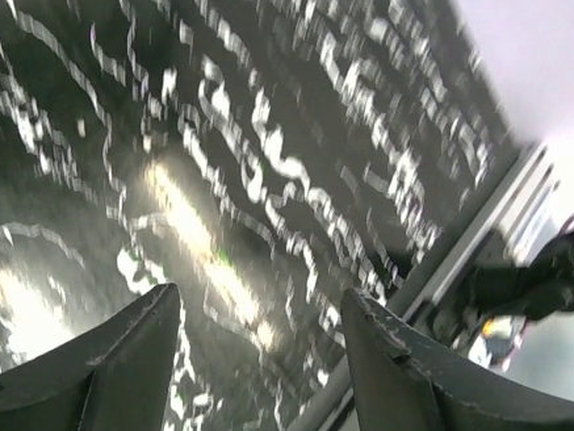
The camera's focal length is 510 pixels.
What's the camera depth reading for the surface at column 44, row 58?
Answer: The surface at column 44, row 58 appears at a camera distance of 34.1 cm.
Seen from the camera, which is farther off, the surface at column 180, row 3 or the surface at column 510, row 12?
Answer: Depth comparison of the surface at column 180, row 3 and the surface at column 510, row 12: the farther is the surface at column 510, row 12.
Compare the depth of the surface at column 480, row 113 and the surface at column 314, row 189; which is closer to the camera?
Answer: The nearer to the camera, of the surface at column 480, row 113 and the surface at column 314, row 189, is the surface at column 314, row 189.
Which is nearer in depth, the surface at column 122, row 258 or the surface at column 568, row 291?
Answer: Comparing how far the surface at column 122, row 258 and the surface at column 568, row 291 are from the camera, the nearer is the surface at column 122, row 258.
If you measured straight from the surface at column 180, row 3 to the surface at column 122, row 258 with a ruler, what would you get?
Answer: As the crow flies, the surface at column 180, row 3 to the surface at column 122, row 258 is 21.4 cm.
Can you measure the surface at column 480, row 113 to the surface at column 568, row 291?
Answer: Measured in 3D, the distance from the surface at column 480, row 113 to the surface at column 568, row 291 is 28.7 cm.
